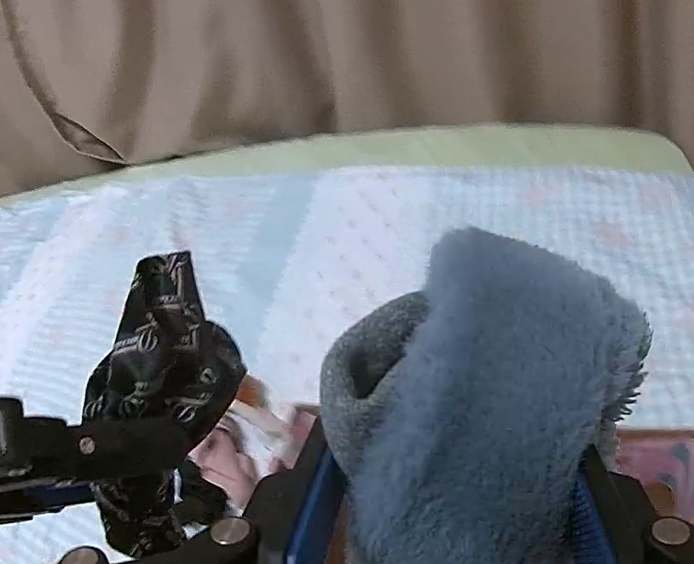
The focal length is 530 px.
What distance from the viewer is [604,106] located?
0.778m

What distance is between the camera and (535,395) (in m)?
0.089

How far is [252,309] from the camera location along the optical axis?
639mm

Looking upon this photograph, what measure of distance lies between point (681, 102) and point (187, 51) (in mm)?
833

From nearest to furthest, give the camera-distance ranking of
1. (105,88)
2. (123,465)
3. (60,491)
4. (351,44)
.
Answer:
1. (123,465)
2. (60,491)
3. (351,44)
4. (105,88)

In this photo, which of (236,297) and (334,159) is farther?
(334,159)

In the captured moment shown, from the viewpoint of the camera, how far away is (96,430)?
0.143 m

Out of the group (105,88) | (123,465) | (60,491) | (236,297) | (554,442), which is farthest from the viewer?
(105,88)

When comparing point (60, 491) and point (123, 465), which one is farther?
point (60, 491)

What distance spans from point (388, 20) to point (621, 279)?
1.801ft

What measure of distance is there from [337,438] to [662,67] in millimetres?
854

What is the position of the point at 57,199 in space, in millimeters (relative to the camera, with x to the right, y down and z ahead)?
(-645, -181, 1017)

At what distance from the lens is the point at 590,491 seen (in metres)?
0.080

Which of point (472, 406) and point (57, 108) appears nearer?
point (472, 406)

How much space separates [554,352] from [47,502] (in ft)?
0.609

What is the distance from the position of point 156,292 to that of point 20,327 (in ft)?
2.537

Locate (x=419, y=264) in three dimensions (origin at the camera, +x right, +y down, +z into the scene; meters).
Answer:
(0.086, -0.021, 0.616)

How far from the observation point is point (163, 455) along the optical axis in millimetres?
154

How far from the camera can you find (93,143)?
0.986m

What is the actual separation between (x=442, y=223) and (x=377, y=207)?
3.89 inches

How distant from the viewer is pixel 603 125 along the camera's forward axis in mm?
802

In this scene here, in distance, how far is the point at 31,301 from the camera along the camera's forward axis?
2.603 feet

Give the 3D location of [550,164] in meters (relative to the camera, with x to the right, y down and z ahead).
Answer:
(0.284, -0.170, 0.691)
